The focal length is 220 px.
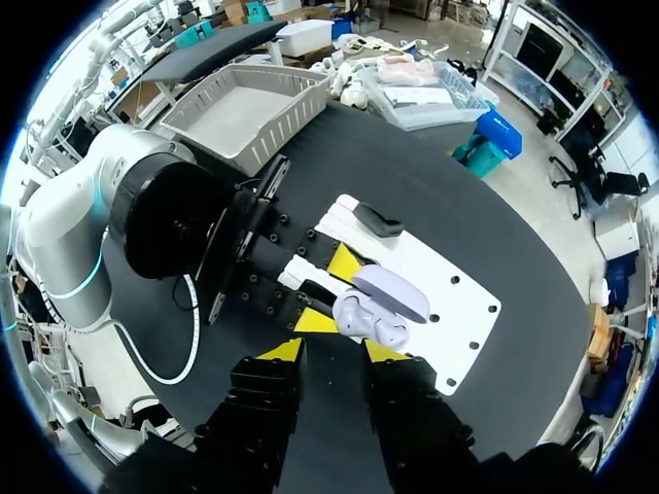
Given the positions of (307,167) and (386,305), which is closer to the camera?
(386,305)

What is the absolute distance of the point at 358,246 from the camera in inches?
11.28

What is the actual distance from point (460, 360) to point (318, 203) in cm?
30.9

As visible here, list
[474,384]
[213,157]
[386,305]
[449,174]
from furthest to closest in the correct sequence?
1. [213,157]
2. [449,174]
3. [474,384]
4. [386,305]

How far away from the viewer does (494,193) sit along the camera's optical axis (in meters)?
0.302

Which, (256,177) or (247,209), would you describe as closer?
(247,209)

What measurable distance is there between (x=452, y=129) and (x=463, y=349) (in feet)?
1.994

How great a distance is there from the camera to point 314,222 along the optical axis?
30.6cm

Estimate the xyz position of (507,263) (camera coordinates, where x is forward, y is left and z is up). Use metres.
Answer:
(0.273, -0.283, -0.009)

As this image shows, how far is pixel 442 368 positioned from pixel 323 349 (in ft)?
0.543

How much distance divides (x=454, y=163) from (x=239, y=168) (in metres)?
0.369

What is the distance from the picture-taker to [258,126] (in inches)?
14.40

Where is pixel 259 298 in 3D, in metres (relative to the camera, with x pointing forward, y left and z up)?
(0.136, 0.049, -0.027)

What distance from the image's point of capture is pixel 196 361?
26.9 cm

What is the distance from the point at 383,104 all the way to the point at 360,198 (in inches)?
13.74

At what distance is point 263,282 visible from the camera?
137 millimetres

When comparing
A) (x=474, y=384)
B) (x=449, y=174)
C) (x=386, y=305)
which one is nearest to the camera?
(x=386, y=305)

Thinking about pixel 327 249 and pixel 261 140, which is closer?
pixel 327 249

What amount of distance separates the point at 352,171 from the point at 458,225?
186 millimetres

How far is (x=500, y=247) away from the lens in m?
0.279

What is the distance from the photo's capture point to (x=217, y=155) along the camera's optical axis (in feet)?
0.979

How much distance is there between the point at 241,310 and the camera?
284mm

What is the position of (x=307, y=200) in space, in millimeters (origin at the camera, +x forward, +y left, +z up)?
(315, 40, 87)
